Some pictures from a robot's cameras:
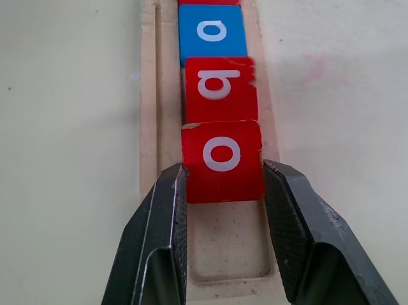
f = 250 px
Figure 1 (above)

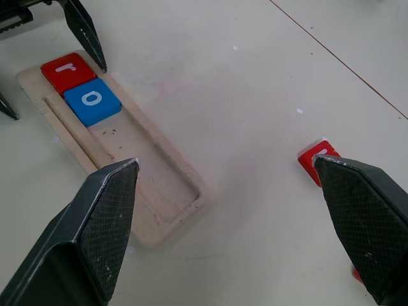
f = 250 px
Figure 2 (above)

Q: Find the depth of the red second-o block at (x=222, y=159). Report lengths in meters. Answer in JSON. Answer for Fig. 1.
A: {"answer_m": 0.095}
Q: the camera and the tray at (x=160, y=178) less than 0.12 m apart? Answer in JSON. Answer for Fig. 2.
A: {"answer": false}
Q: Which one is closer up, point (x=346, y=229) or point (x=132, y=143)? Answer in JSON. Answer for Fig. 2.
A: {"answer": "point (x=346, y=229)"}
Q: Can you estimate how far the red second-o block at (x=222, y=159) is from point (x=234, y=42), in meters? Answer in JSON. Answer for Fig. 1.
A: {"answer_m": 0.058}
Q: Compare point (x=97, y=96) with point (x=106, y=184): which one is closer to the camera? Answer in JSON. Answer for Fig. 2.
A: {"answer": "point (x=106, y=184)"}
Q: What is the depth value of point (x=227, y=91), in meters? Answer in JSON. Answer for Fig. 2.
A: {"answer_m": 0.221}
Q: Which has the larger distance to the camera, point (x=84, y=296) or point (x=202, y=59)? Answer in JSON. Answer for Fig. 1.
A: {"answer": "point (x=202, y=59)"}
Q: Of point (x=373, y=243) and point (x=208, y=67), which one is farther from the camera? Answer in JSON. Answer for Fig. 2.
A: {"answer": "point (x=208, y=67)"}
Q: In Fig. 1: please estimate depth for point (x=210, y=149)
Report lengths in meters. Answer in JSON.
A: {"answer_m": 0.096}
